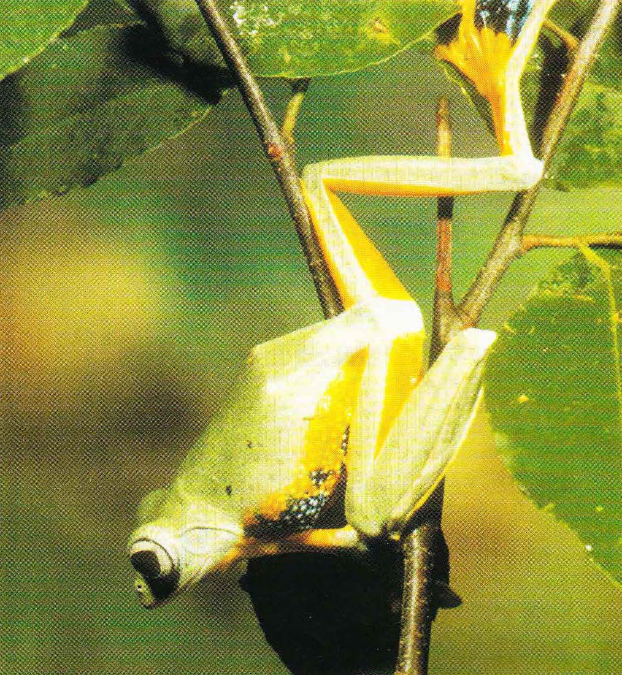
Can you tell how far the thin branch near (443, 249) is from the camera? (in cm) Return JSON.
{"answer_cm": 17}
